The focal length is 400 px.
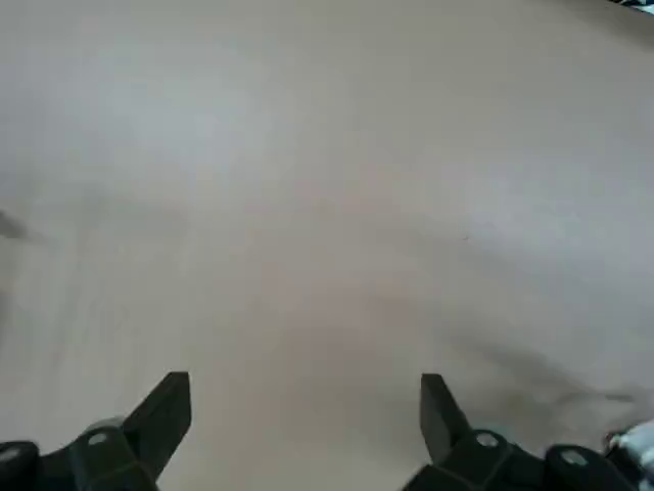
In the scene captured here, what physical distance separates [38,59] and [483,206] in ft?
1.777

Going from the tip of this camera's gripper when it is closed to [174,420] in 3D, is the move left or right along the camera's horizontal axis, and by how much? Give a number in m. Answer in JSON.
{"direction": "left", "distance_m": 0.042}

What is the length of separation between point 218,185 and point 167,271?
0.410ft

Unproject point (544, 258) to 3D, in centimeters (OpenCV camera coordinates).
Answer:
(26.5, 0.9, 48.5)

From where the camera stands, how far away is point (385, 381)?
20.20 inches

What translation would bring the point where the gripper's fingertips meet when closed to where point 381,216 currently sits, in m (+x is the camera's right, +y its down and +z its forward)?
(0.072, -0.092, 0.321)

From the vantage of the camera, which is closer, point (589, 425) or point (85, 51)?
point (85, 51)

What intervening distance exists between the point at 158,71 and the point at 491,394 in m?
0.568

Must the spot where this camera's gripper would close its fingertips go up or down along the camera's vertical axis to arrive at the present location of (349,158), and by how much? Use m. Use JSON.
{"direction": "up", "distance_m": 0.160}

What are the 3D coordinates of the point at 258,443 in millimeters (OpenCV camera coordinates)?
(-95, 257, 527)

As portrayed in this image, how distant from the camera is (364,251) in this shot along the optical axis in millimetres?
486

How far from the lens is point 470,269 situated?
489mm

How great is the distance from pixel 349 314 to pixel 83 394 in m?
0.365

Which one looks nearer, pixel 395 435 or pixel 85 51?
pixel 85 51

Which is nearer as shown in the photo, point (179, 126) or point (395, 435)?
point (179, 126)

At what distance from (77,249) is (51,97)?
0.177 m

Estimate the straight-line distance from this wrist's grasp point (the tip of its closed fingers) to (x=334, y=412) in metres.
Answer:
0.399

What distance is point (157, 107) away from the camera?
0.454 m

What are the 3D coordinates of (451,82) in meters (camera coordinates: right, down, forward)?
(0.140, -0.193, 0.451)

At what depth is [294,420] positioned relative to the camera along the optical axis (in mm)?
522

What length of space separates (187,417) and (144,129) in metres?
0.412

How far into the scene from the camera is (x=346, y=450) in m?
0.528

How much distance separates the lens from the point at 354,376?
0.513m

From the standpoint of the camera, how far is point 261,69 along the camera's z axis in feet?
1.473

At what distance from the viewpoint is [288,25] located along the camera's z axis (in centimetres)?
44.3
